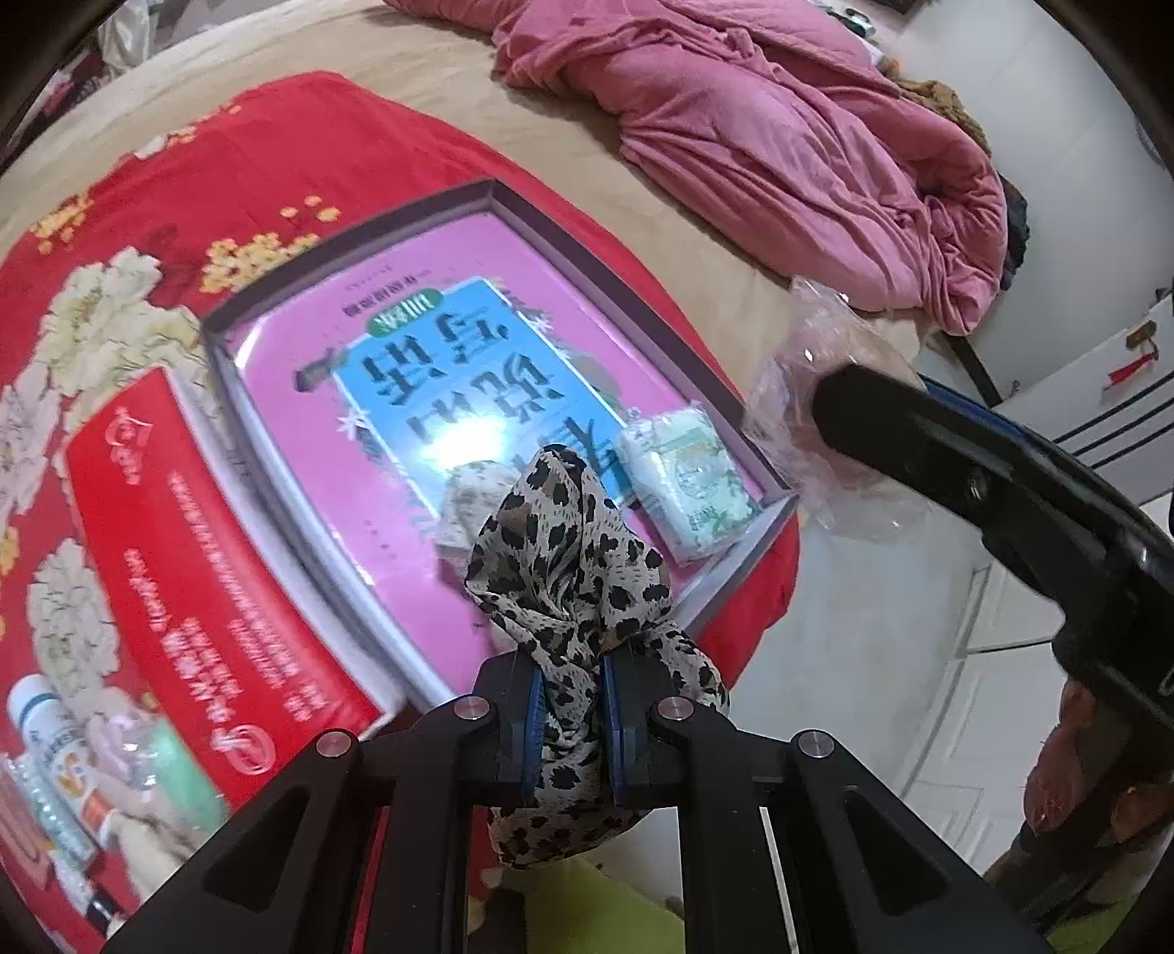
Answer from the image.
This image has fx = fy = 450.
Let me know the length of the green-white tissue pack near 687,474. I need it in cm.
8.0 centimeters.

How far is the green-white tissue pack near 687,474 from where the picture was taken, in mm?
227 millimeters.

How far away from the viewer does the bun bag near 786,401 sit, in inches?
3.6 inches.

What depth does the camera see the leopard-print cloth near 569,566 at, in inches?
3.9 inches.

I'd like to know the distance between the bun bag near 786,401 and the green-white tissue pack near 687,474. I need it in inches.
5.3 inches.

